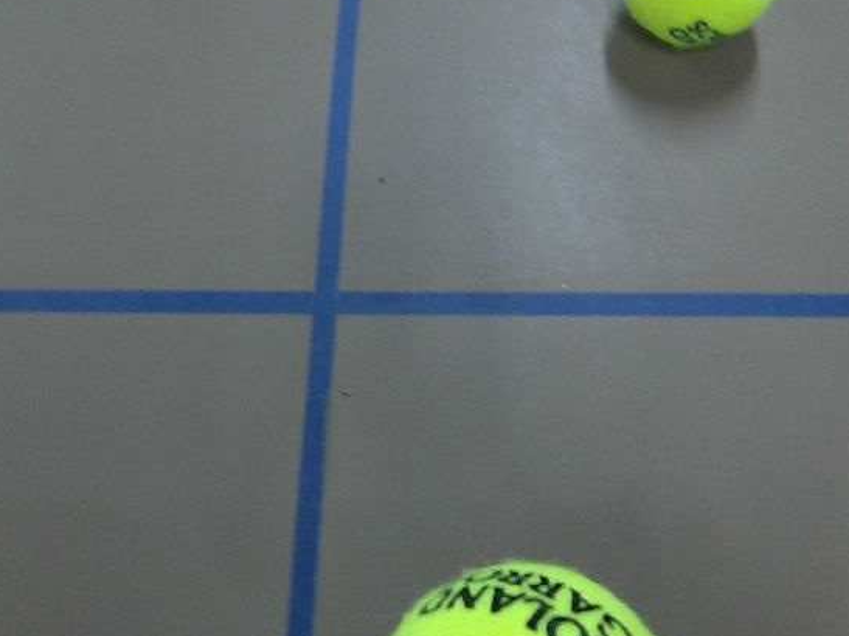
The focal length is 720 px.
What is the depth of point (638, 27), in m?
0.331
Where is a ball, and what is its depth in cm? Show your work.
Position in the image: (691, 11)
Opposite edges: (630, 13), (764, 13)
Span in pixels = 764 - 630 = 134 px
True span: about 5.4 cm
Depth = focal length * true span / span in pixels = 720 * 5.4 / 134 = 29.0 cm
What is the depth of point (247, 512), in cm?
27.5
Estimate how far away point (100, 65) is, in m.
0.340
